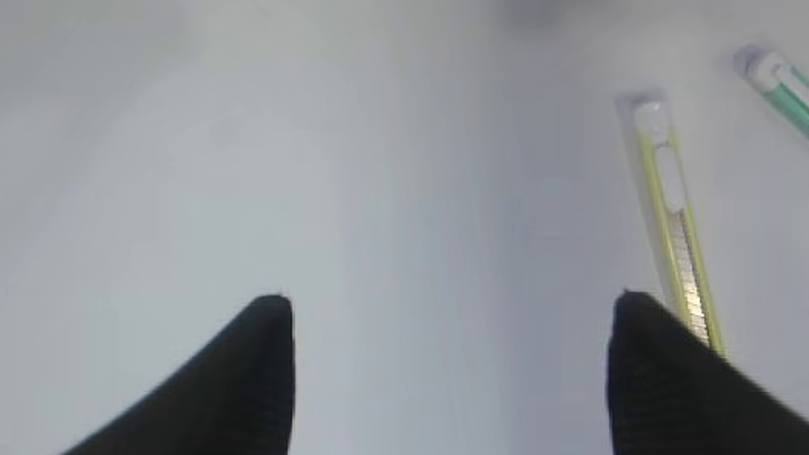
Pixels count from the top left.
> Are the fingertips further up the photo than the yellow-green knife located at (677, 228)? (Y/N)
N
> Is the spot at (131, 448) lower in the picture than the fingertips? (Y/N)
Y
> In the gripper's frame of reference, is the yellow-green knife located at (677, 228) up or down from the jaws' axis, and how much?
down by 78 millimetres
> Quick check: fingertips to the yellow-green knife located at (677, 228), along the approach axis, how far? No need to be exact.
196 millimetres
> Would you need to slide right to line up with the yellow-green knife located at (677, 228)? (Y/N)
Y
